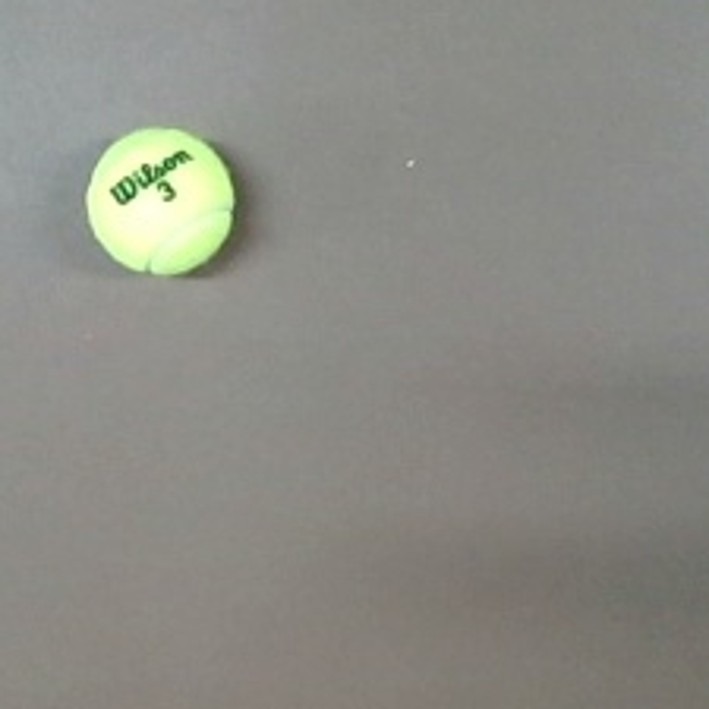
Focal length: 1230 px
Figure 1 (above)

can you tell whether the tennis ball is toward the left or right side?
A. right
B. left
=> B. left
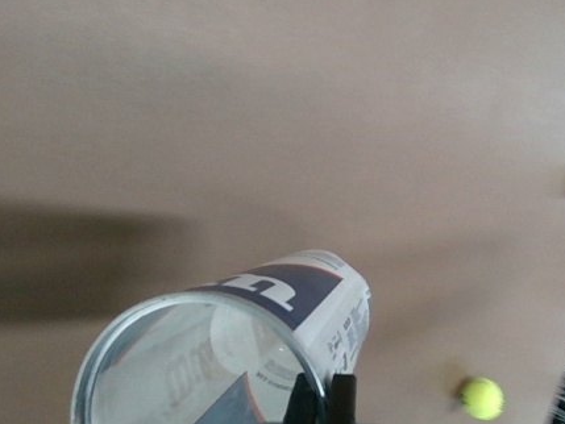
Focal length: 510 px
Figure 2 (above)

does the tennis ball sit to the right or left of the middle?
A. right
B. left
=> A. right
